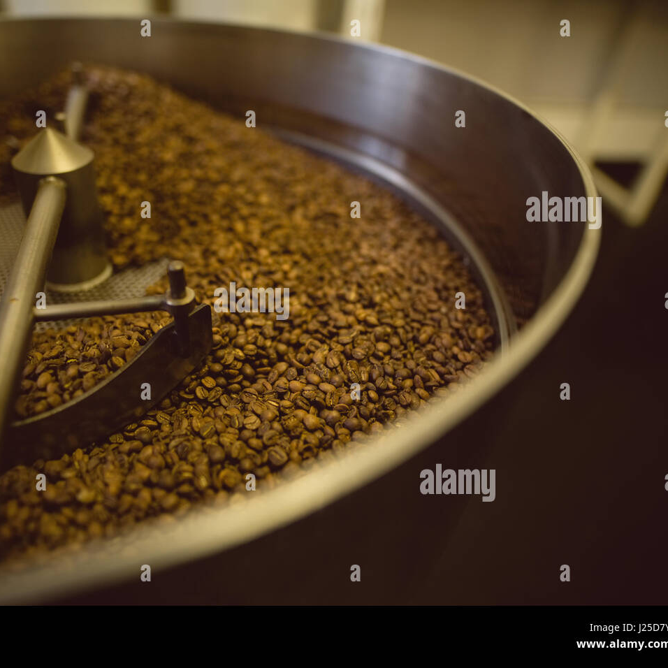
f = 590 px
Tell me which of the metal cone cap @ (51, 154) and the metal paddle blade @ (30, 431) sits nearer to the lens.
1. the metal paddle blade
2. the metal cone cap
1
Tell me the actual length of the metal cone cap @ (51, 154).
1. 97 millimetres
2. 48 millimetres
3. 68 millimetres
3
How far is the metal cone cap @ (51, 154) located from the metal paddle blade @ (30, 431)?
1. 489 millimetres
2. 232 millimetres
3. 337 millimetres
4. 160 millimetres
2
